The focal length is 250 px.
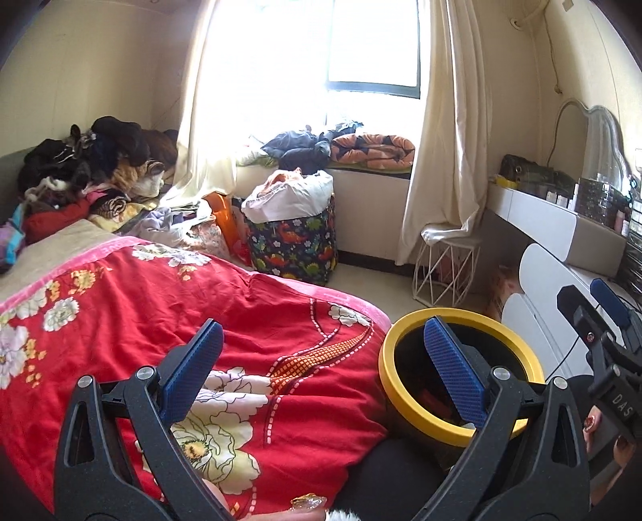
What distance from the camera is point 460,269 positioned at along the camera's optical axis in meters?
1.234

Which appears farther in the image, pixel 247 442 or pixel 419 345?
pixel 419 345

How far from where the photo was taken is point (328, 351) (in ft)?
1.059

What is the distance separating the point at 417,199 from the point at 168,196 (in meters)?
1.609

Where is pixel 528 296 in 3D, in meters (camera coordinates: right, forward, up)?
(0.709, 0.613, -0.143)

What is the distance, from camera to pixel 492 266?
1.287 metres

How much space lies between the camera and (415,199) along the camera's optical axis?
1273mm

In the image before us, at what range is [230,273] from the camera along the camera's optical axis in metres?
0.480

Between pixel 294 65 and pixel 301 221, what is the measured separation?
190.3 cm

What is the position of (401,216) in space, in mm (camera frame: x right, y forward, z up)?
(505, 1476, 243)

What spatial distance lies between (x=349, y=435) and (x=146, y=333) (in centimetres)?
32.0

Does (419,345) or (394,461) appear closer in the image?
(394,461)

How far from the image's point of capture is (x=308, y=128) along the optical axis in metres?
1.750

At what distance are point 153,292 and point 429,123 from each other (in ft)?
4.532

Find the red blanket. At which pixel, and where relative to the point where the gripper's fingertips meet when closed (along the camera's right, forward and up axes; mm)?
(120, 317), offset (-319, 160, -65)

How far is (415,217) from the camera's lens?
4.282ft

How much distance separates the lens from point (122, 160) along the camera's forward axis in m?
1.165

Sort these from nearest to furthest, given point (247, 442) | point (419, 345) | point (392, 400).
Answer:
point (247, 442) → point (392, 400) → point (419, 345)
